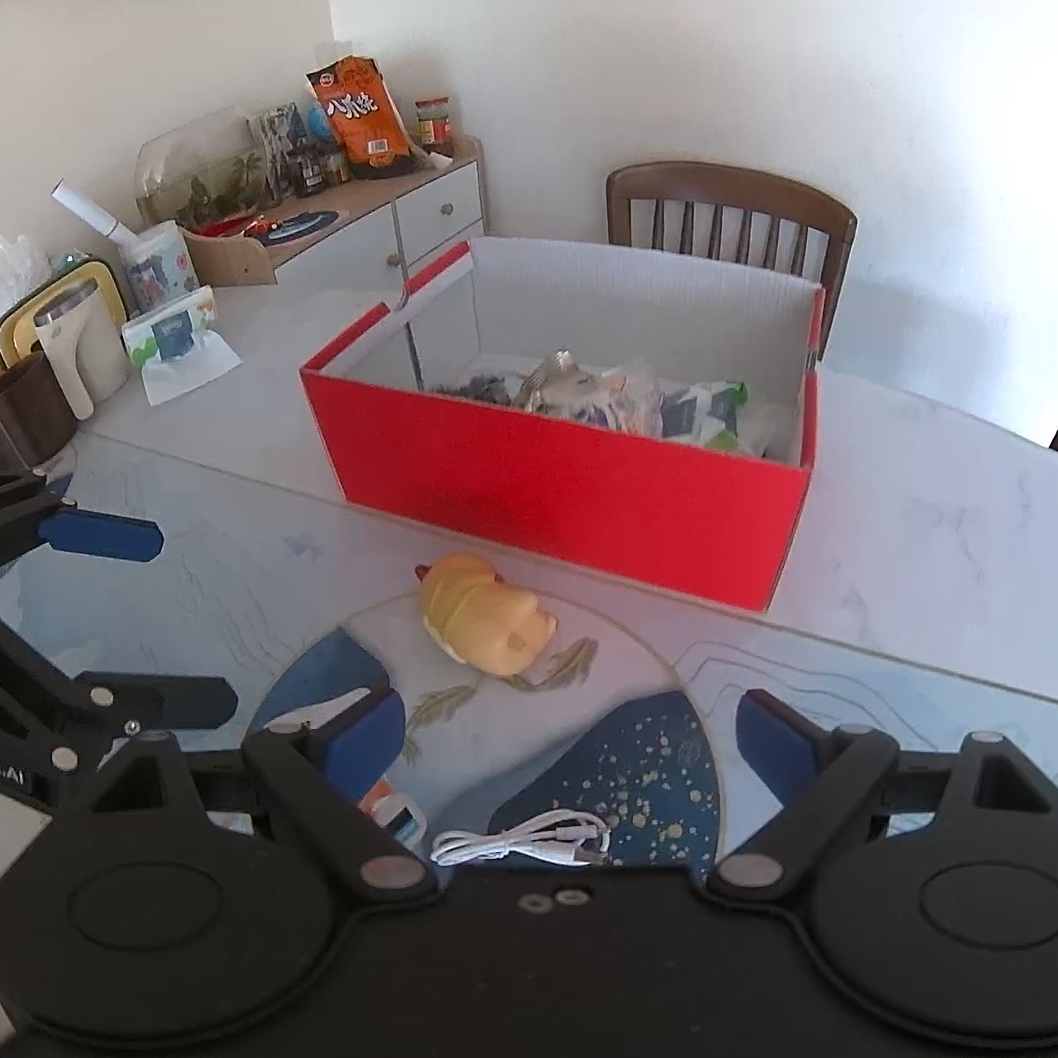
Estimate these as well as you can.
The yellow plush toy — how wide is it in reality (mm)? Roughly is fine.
Around 42 millimetres across.
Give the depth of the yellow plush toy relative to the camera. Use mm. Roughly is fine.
About 256 millimetres.
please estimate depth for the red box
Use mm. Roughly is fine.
It's about 268 millimetres away.
